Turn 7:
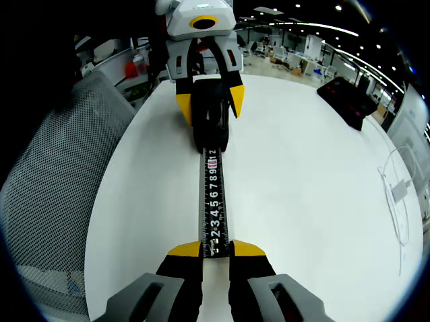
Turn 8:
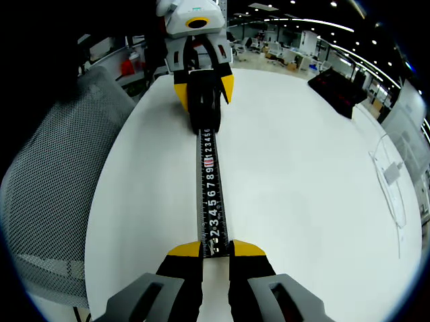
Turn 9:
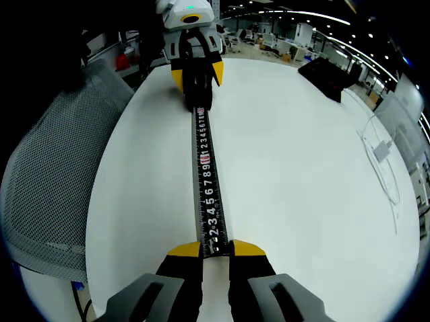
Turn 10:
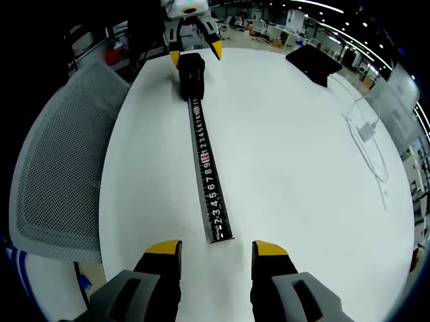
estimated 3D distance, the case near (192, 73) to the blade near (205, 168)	20 cm
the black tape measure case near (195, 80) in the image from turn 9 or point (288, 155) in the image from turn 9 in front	point (288, 155) in the image from turn 9
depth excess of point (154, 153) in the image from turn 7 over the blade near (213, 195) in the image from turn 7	5 cm
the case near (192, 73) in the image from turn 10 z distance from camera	25 cm
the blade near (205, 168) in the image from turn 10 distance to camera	18 cm
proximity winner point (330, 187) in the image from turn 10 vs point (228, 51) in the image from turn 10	point (330, 187) in the image from turn 10
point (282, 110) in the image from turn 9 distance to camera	23 cm
